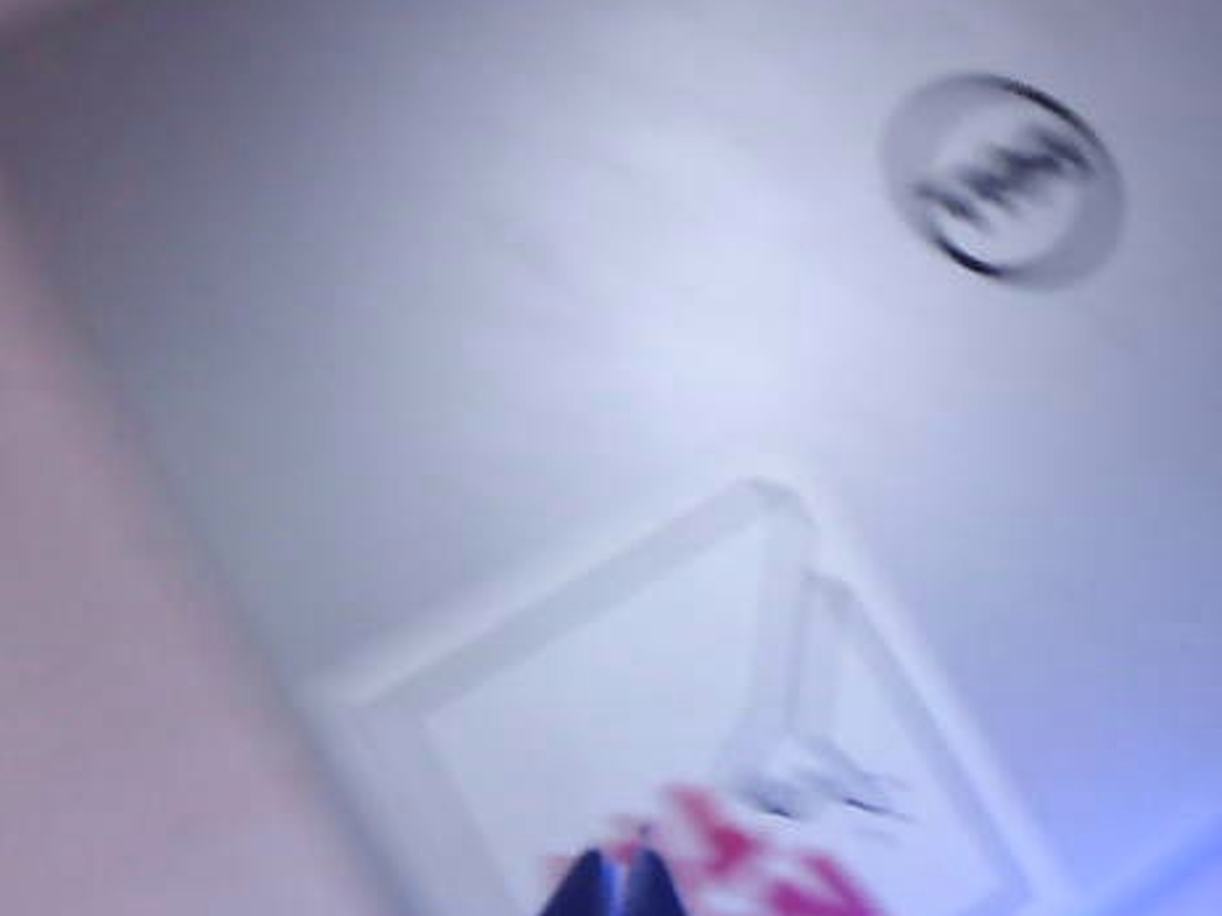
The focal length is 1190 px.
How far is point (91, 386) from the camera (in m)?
0.203
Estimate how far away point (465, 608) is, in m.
0.197
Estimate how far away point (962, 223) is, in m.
0.220
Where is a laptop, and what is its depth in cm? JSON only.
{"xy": [824, 333], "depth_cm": 21.2}
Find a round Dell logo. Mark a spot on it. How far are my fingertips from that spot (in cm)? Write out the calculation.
Where the fingertips would meet: at (620, 895), depth ≈ 9.5 cm
Round Dell logo: at (998, 172), depth ≈ 22.3 cm
Forward = object depth - fingertip depth = 22.3 - 9.5 = 12.8 cm
Right of the fingertips ≈ 5.8 cm
Down from the fingertips ≈ -8.3 cm
Total distance = √(forward² + right² + down²) = √(12.8² + 5.8² + (-8.3)²) = 16.3 cm
